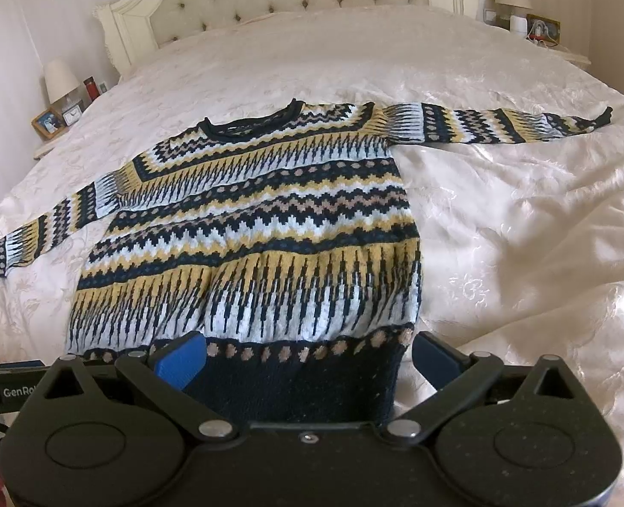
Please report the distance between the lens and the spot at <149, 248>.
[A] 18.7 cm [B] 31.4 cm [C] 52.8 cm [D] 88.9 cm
B
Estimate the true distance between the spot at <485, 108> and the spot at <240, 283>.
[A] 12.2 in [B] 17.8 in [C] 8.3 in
B
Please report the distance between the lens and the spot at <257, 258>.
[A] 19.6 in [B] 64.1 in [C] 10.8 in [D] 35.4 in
C
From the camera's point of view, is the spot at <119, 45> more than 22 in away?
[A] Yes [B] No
A
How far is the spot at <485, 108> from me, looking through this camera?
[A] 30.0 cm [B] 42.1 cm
B
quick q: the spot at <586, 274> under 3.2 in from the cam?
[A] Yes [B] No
B
